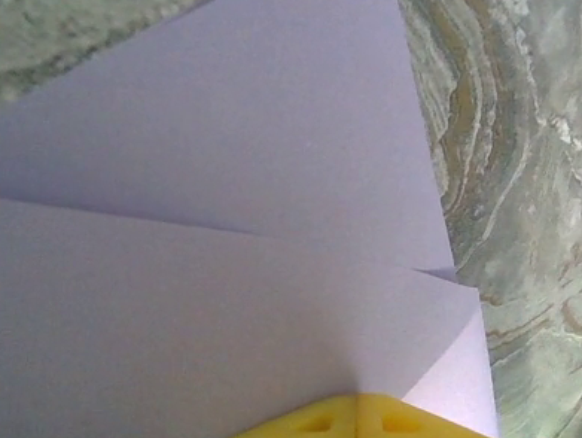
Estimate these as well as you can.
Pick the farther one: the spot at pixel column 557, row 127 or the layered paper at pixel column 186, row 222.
Of the spot at pixel column 557, row 127 and the layered paper at pixel column 186, row 222, the one with the larger depth is the spot at pixel column 557, row 127.

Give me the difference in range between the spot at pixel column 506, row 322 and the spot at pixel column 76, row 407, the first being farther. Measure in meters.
Along the depth axis, the spot at pixel column 506, row 322 lies beyond the spot at pixel column 76, row 407 by 0.06 m.

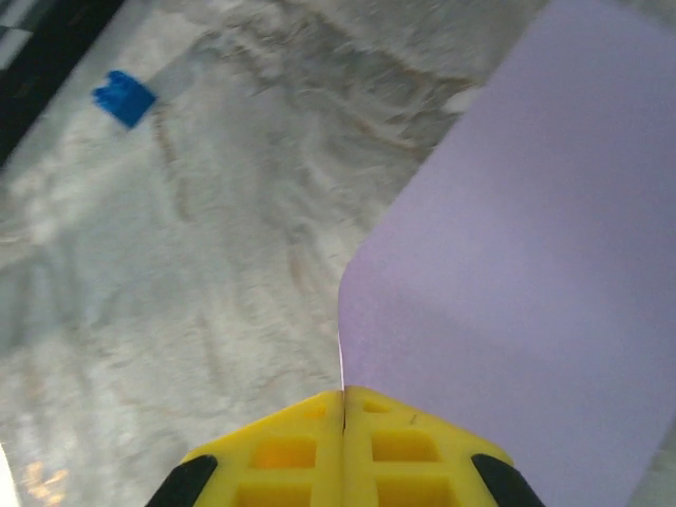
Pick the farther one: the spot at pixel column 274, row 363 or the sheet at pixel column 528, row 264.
Of the spot at pixel column 274, row 363 and the sheet at pixel column 528, row 264, the one with the larger depth is the spot at pixel column 274, row 363.

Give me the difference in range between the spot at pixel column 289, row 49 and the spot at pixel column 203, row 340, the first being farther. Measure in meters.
Along the depth axis, the spot at pixel column 289, row 49 lies beyond the spot at pixel column 203, row 340 by 0.06 m.

